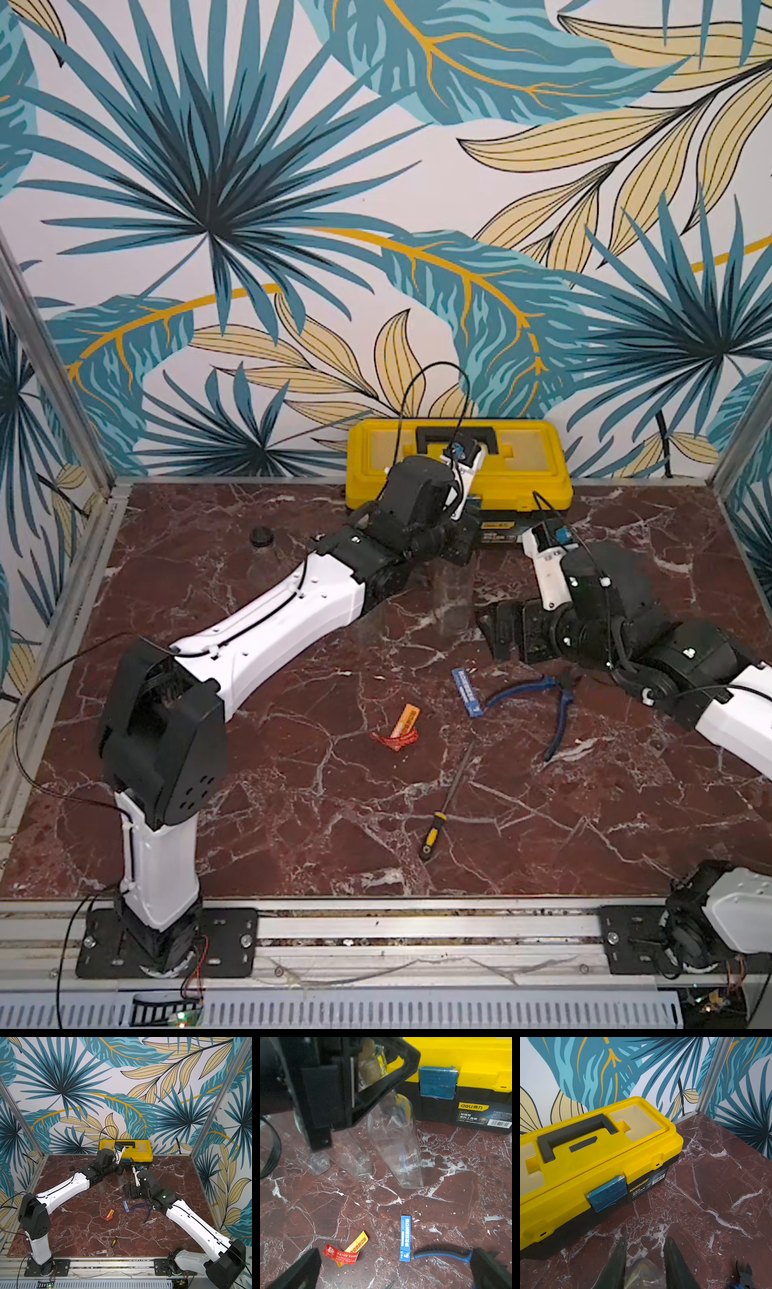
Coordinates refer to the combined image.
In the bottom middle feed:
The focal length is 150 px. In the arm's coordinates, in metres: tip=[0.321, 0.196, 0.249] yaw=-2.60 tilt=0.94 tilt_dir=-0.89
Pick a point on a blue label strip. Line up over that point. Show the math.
Blue label strip: at (405, 1238)
Spot straight below the gripper: (415, 1252)
Error right in the image ≈ -0.021 m
Error up in the image ≈ 0.024 m
Image right, in the arm's axes = (cos(yaw), sin(yaw)) = (cos(-2.60), sin(-2.60)) = (-0.857, -0.516)
Image up, in the arm's axes = (-sin(yaw), cos(yaw)) = (0.516, -0.857)
Move = error right · image right + error up · image up = -0.021 · (-0.857, -0.516) + 0.024 · (0.516, -0.857) = (0.030, -0.010) m
Goal = tip + move = (0.321, 0.196) + (0.030, -0.010) = (0.351, 0.186) m
Length of the move = √(0.030² + (-0.010)²) = 0.032 m
Lined up before moving (within 0.02 m)? 0.032 ≥ 0.02, so no
